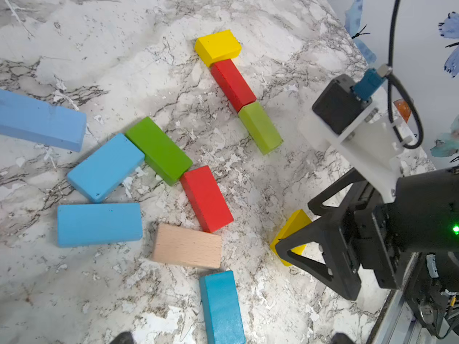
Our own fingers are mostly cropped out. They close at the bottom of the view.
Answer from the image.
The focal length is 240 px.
Q1. How far does the hand need to go straight ahead to be even with the red block at (198, 183)?
A1. About 15.9 cm.

Q2. The light green block at (257, 121): lateral and vertical shift needed to align the TCP?
A2. Right: 3.4 cm, up: 3.6 cm.

Q3. How far ahead of the fingertips is the light green block at (257, 121), measured along the gripper's pointing direction?
A3. About 25.0 cm.

Q4. What's the forward offset of the yellow block at (218, 47) from the fingertips along the tool axis?
A4. About 29.8 cm.

